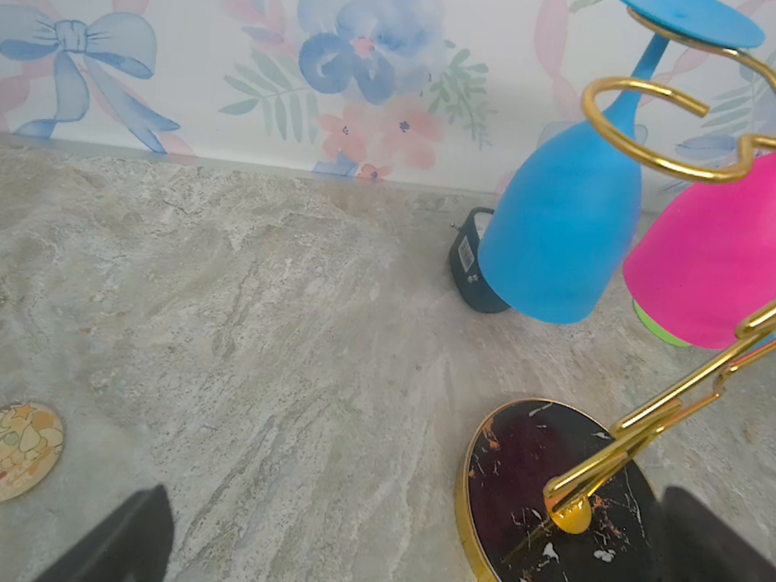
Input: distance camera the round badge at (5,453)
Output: 30.8 centimetres.
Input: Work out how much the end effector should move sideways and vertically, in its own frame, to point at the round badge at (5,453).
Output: 24.5 centimetres to the left, 16.6 centimetres down.
